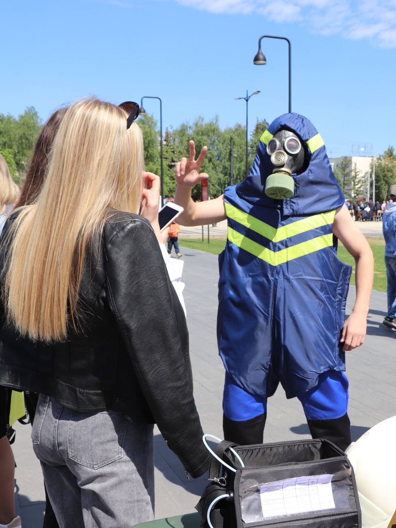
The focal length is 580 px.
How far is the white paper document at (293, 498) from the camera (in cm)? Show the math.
Endpoints: (260, 500), (332, 490)
Actual span ≈ 21.0 cm
Span in the image = √((332 − 260)² + (500 − 490)²) = 73 px
Distance = focal length × actual span ÷ span in the image = 580 × 21.0 ÷ 73 = 166.8 cm
